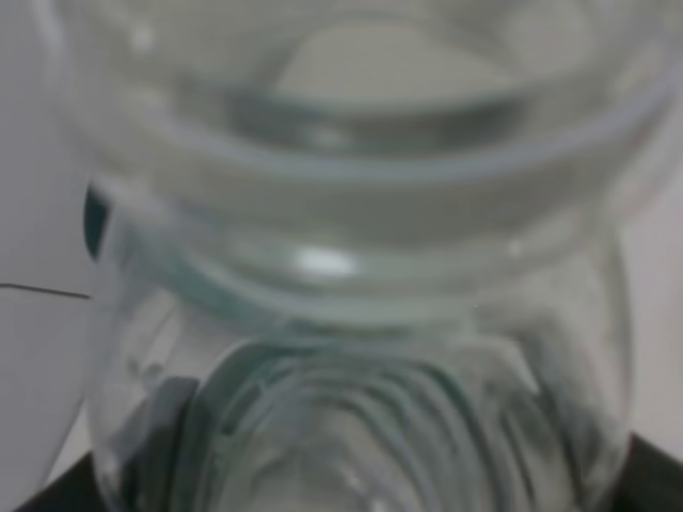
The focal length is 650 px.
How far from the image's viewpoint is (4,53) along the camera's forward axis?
0.334 meters

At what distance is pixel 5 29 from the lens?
1.085 feet
